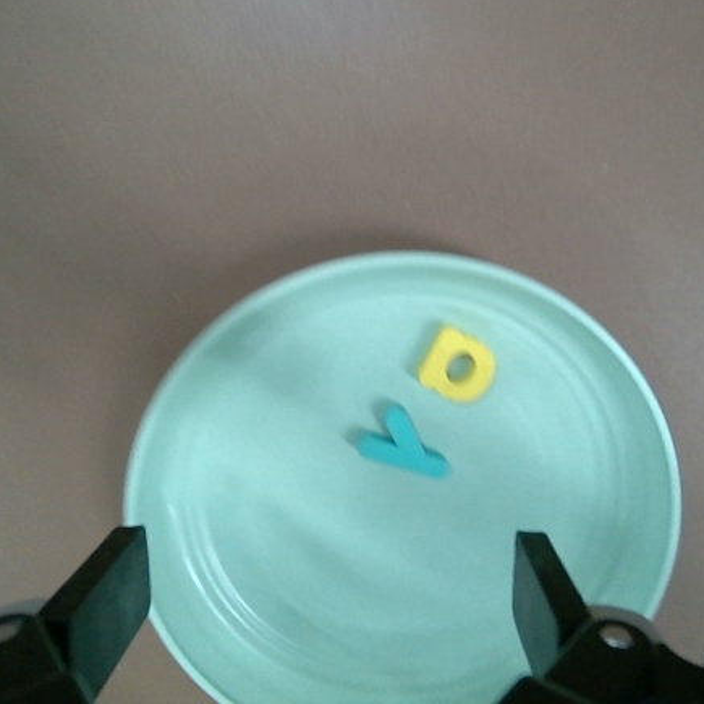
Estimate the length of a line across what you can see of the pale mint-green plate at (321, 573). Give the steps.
True size ≈ 19.4 cm
Edge pixels: (128, 478), (677, 478)
Size in the image = 677 - 128 = 549 px
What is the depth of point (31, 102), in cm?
21.8
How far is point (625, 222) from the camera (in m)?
0.231
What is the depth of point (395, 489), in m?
0.242
